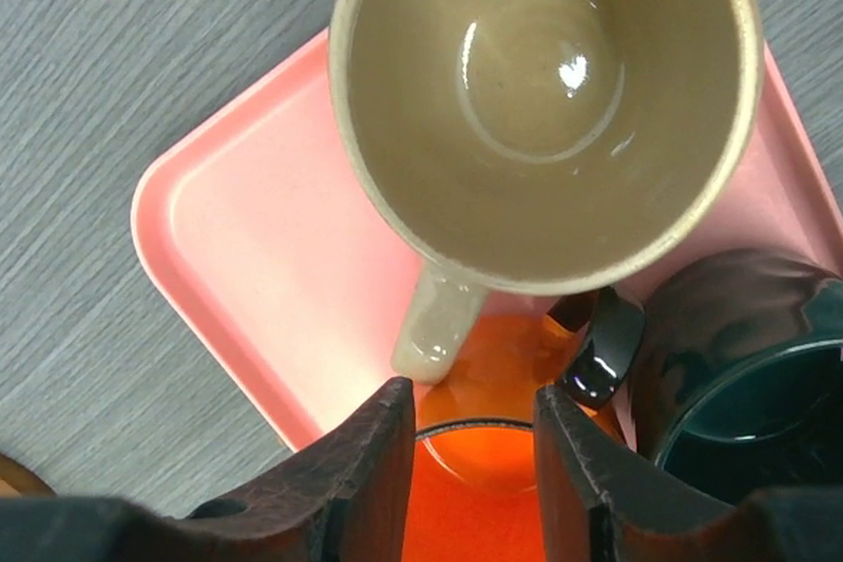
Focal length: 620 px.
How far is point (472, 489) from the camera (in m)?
0.242
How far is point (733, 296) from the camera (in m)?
0.178
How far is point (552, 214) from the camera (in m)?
0.172
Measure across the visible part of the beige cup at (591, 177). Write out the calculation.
Real span ≈ 7.7 cm
Opposite edges: (359, 177), (729, 177)
Span in pixels = 729 − 359 = 370 px
